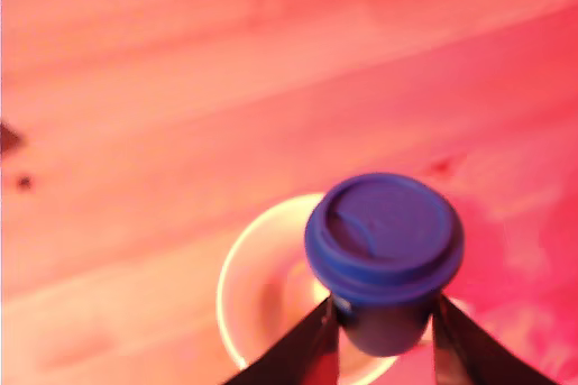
grip width for the round flat lid	3.0 cm.
deeper object, the mug vs the round flat lid	The mug.
distance between the round flat lid at [383, 257] and the mug at [238, 296]	13.9 cm.
